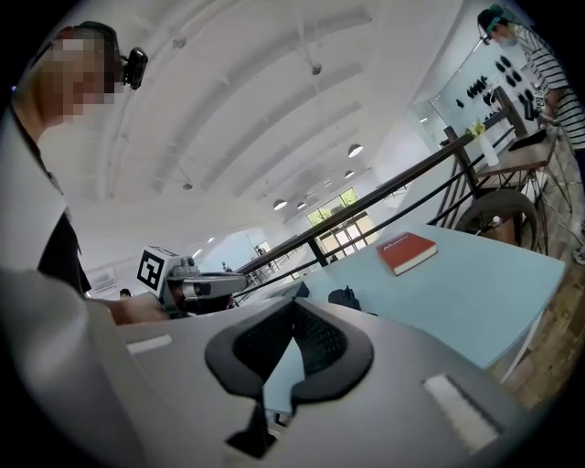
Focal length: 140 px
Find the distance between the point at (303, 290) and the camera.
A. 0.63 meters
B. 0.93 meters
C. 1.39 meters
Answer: A.
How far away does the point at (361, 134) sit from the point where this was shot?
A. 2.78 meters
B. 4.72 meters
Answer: B.
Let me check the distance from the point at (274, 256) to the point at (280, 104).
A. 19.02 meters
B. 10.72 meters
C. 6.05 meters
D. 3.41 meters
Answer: D.
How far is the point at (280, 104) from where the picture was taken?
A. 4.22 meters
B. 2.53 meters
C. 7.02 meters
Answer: B.
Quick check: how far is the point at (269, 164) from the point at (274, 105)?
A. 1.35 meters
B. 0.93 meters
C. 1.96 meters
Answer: C.
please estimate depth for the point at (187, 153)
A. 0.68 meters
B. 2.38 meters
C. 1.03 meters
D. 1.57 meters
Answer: B.
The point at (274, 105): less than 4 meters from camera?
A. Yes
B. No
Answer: A.
